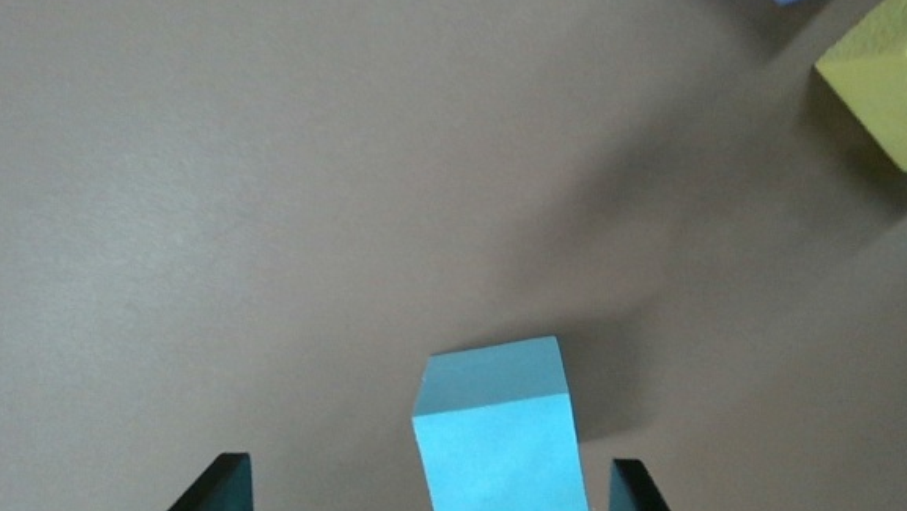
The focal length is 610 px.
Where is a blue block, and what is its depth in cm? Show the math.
Position in the image: (494, 431)
Edge pixels: (419, 454), (574, 428)
Apparent span = sqrt((574 - 419)^2 + (454 - 428)^2) = 157 px
Real span ≈ 6.1 cm
Depth = focal length * real span / apparent span = 610 * 6.1 / 157 = 23.7 cm
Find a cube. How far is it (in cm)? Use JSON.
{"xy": [896, 69], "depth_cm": 20.7}
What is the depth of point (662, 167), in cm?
26.5
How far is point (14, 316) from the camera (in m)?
0.293
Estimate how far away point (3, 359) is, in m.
0.298
